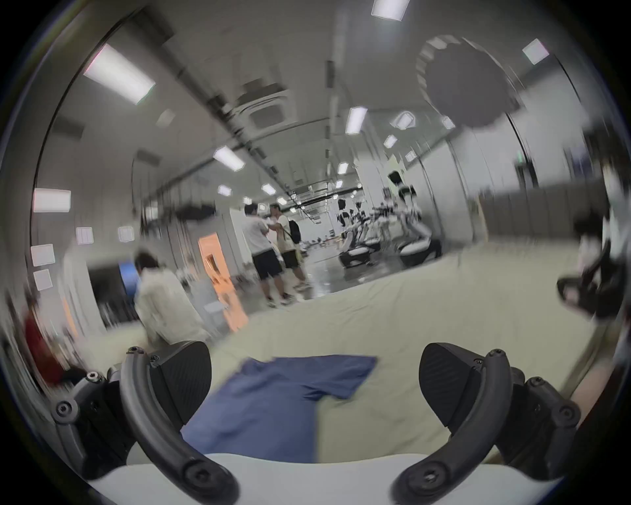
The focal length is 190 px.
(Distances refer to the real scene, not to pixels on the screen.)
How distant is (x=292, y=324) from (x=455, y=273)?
91.0 centimetres

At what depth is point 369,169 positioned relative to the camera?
6.079 metres

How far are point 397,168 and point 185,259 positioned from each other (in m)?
8.218

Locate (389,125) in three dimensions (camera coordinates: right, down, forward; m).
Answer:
(3.215, -5.590, 6.488)

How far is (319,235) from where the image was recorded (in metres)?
8.281

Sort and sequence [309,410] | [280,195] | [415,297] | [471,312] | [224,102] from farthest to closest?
[280,195] → [224,102] → [415,297] → [471,312] → [309,410]

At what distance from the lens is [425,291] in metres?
0.764

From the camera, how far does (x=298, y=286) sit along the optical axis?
12.054 feet

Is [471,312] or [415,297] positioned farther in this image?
[415,297]

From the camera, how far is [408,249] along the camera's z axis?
2670 millimetres

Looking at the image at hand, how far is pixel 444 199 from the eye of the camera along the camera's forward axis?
110.62 inches

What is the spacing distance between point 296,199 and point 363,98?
17.872ft

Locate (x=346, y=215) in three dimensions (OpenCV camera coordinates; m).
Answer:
(0.684, -0.858, 4.107)

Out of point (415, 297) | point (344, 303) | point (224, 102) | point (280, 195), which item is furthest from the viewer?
point (280, 195)

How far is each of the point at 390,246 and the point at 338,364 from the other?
4949mm

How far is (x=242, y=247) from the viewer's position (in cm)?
736.0

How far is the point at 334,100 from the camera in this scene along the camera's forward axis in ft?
12.600

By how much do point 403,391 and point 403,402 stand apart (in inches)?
1.29

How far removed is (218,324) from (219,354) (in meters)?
2.175

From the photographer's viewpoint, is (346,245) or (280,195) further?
(280,195)

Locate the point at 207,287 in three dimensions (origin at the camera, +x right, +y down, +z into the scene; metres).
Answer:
(-1.679, 0.534, 2.549)

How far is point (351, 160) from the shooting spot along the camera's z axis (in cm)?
704.5
